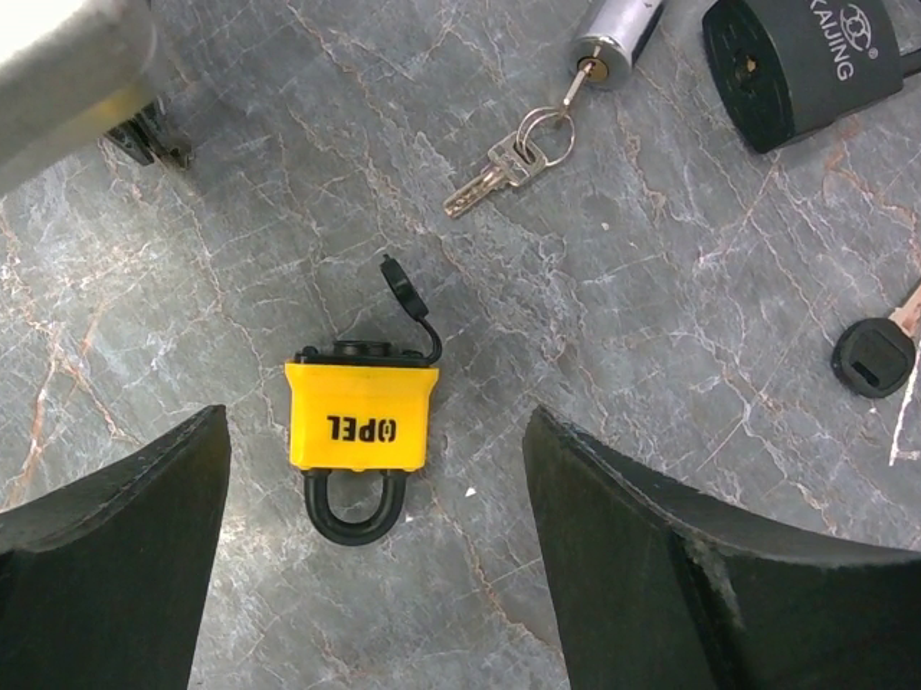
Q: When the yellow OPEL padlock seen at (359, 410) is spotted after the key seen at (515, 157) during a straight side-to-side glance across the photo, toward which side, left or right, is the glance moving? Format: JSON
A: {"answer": "left"}
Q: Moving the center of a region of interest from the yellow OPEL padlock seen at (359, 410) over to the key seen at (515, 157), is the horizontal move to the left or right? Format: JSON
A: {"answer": "right"}
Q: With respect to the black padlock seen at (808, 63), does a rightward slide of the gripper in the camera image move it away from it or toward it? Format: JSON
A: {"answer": "toward it"}
